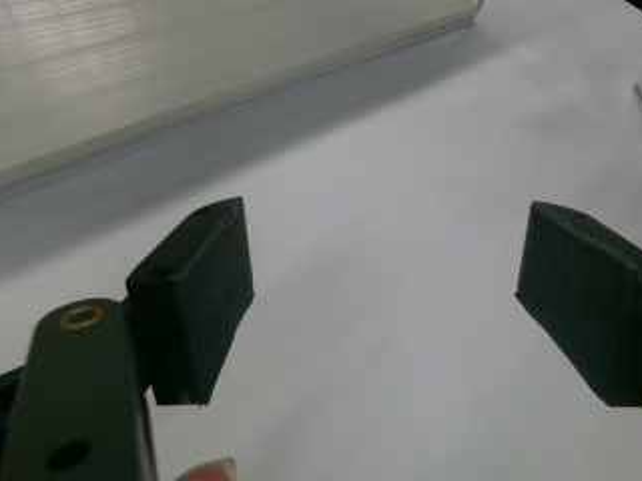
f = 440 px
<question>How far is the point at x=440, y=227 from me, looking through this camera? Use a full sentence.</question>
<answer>The depth of the point at x=440, y=227 is 24.4 cm.</answer>
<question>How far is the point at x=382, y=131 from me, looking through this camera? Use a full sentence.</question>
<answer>The depth of the point at x=382, y=131 is 28.1 cm.</answer>
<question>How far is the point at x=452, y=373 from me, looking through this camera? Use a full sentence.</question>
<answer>The depth of the point at x=452, y=373 is 19.7 cm.</answer>
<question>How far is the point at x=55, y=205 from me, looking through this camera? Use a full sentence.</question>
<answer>The depth of the point at x=55, y=205 is 21.6 cm.</answer>
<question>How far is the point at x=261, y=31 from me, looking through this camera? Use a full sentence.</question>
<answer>The depth of the point at x=261, y=31 is 30.1 cm.</answer>
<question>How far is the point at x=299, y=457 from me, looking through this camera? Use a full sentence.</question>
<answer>The depth of the point at x=299, y=457 is 16.9 cm.</answer>
